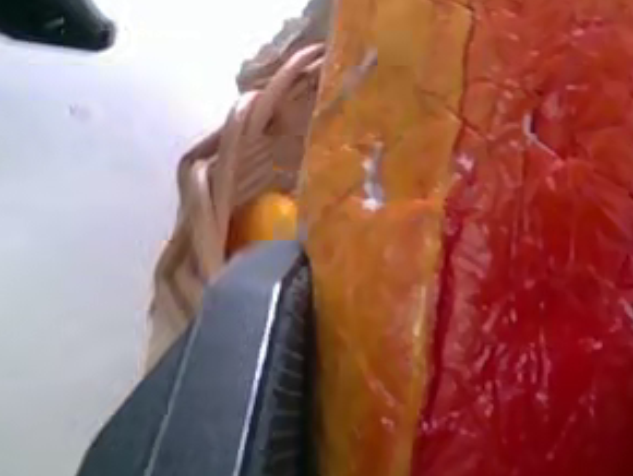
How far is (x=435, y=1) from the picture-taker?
0.272 ft

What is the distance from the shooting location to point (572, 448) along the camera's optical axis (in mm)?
70

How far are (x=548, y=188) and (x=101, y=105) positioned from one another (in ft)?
0.982

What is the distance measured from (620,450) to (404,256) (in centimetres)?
2.5

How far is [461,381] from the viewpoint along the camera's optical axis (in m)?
0.070

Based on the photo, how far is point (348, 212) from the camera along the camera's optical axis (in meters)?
0.080

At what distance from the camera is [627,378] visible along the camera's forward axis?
0.072 meters

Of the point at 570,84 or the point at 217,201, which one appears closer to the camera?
the point at 570,84

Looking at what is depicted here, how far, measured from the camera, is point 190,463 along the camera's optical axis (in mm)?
62

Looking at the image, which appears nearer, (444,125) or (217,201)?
(444,125)

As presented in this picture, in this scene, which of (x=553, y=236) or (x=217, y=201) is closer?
(x=553, y=236)

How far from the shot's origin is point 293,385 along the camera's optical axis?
0.238 ft

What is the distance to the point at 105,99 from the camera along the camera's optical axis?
1.163 ft

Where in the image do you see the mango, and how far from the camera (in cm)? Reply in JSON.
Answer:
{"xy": [500, 230], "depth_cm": 7.3}

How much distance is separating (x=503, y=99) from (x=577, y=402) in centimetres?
2.8

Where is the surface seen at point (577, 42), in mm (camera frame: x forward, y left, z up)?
(79, -25, 18)

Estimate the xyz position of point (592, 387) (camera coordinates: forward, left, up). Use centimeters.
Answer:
(7.1, -2.3, -1.3)
